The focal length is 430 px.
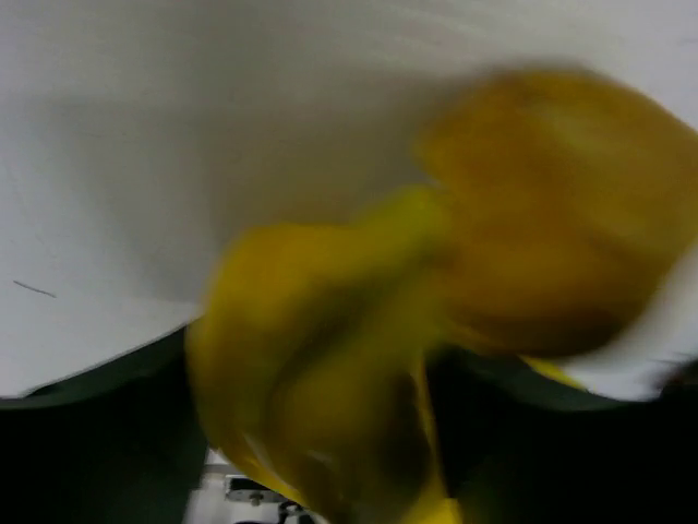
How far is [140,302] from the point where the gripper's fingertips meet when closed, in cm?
6.9

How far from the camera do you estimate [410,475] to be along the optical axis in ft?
0.37

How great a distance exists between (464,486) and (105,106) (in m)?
0.12

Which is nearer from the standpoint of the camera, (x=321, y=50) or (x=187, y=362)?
(x=321, y=50)

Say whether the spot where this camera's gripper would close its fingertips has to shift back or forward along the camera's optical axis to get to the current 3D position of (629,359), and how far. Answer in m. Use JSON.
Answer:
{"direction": "forward", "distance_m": 0.041}

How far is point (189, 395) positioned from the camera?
0.11 metres

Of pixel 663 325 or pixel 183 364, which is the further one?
pixel 663 325

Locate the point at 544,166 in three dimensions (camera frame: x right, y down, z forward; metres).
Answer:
(0.044, -0.021, 0.092)

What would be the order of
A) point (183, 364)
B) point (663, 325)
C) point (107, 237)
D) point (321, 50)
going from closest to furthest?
point (321, 50)
point (183, 364)
point (107, 237)
point (663, 325)

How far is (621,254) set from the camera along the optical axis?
105 mm

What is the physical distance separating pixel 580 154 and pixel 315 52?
0.06 metres

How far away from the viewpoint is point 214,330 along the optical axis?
101 millimetres

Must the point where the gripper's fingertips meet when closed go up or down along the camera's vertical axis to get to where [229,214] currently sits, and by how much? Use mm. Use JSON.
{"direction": "up", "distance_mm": 31}

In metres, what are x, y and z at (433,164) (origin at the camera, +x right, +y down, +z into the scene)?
(0.021, -0.023, 0.097)

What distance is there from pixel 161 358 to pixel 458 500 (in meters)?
0.07

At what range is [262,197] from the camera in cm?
11.4

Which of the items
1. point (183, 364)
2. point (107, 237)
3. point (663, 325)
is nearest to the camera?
point (183, 364)

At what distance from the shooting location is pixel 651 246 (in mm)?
103

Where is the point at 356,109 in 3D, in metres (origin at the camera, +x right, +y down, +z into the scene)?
(0.003, -0.034, 0.093)

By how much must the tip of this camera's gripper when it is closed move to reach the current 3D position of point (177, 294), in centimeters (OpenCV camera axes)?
(-5.3, -0.7, 0.2)

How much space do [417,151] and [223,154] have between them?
46mm

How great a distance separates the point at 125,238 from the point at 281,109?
67 millimetres

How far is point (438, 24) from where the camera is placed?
7.9 centimetres

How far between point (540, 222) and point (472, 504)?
0.208ft

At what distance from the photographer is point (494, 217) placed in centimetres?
9.9

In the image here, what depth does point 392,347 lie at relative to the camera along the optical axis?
10.1 cm
